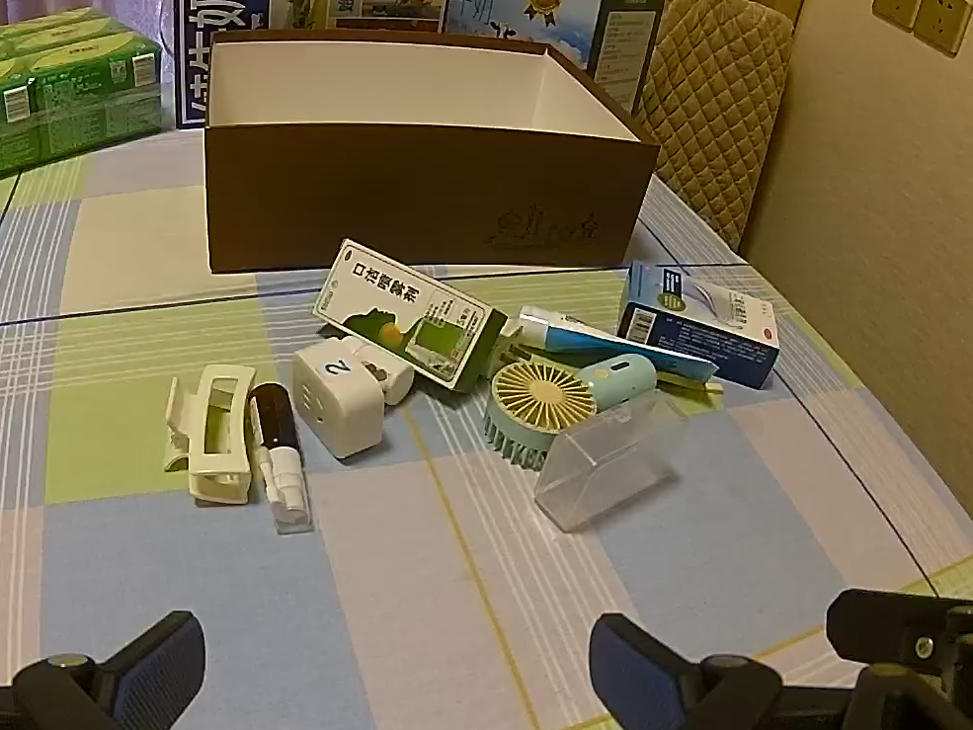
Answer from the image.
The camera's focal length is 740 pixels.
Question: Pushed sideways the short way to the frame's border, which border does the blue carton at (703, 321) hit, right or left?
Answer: right

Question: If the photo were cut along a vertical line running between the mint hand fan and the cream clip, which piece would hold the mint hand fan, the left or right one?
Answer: right

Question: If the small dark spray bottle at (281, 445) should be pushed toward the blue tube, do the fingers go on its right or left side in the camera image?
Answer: left

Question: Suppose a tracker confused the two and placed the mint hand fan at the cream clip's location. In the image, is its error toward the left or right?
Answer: left

